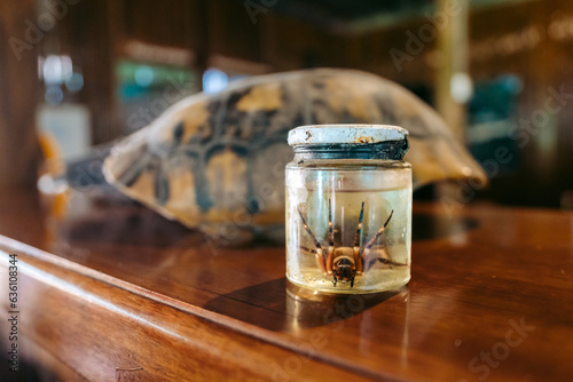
Guess how far the metal jar lid near column 345, row 134 is from the lens. A rough figure will do. Write numbers in words. Thirty-one centimetres
So how far away from us is the patterned shell near column 254, row 148 in this picture? A rough figure will do. Write numbers in words. Forty-seven centimetres
closest to cam between pixel column 312, row 291 and pixel column 205, row 128? Pixel column 312, row 291
What is the Euclidean distance between pixel column 306, row 180 and the metal jar lid near column 345, row 134? A rough figure will do. Write numbers in words. Four centimetres
In this picture, how far from the camera is the small bottle? A rough figure will do. Write numbers in words. Thirty-two centimetres
Work out how far the preserved spider is from the camera's viewpoint. A rough figure will do. Write numbers in words. Thirty-two centimetres
What is the direct line distance between the small bottle near column 348, row 208 and the patterned shell near column 254, row 148? A rough figure will do. Write numbers in words. Seventeen centimetres
Please give distance of pixel column 205, row 128 from the preserved spider near column 345, row 255. A rough figure will do. Write numbers in words. Twenty-two centimetres
